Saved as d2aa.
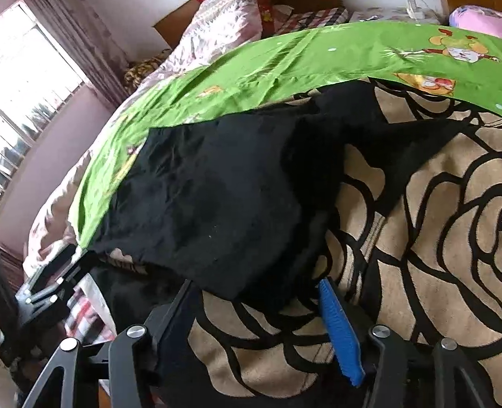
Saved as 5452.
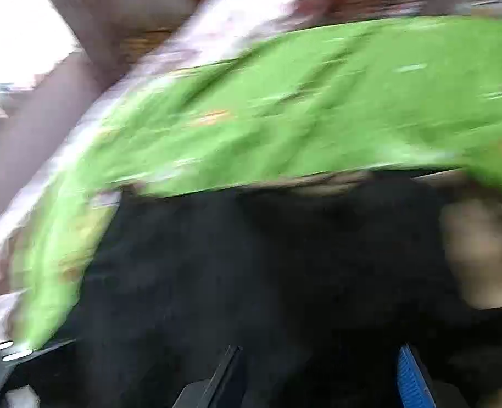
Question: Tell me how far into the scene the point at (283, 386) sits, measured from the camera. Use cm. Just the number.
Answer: 11.2

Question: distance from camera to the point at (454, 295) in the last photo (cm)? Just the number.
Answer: 10.0

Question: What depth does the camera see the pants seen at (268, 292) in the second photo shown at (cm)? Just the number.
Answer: 14.0

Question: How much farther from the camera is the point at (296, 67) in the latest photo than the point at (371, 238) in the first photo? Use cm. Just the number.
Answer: 23.5

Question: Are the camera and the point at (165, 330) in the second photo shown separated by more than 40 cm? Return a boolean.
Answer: false

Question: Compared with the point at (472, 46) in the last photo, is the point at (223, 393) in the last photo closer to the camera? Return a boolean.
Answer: true

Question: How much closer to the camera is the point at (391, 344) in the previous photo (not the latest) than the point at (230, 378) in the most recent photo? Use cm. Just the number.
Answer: 3.6

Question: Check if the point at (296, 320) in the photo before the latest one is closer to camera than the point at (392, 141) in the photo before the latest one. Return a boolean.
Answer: true

